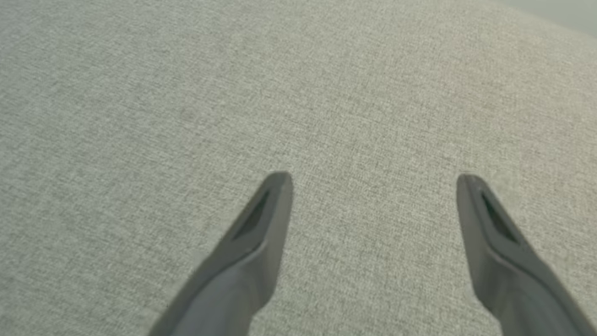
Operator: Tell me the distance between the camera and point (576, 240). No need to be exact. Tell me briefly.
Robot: The camera depth at point (576, 240) is 18 cm.
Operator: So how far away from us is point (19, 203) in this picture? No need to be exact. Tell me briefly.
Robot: In camera coordinates, point (19, 203) has a depth of 17 cm.
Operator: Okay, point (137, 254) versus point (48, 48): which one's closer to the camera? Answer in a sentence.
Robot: In this photo, of point (137, 254) and point (48, 48), the one closer to the camera is point (137, 254).
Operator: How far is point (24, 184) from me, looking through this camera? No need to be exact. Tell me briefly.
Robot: The z-distance from the camera to point (24, 184) is 18 cm.
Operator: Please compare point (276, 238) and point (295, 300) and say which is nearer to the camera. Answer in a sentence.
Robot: Weighing point (276, 238) against point (295, 300) for camera distance, the nearer is point (276, 238).
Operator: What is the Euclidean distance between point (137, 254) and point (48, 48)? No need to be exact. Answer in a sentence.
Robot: The vector from point (137, 254) to point (48, 48) has a length of 14 cm.
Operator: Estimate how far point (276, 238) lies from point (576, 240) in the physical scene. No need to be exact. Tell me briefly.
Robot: The 3D distance between point (576, 240) and point (276, 238) comes to 17 cm.
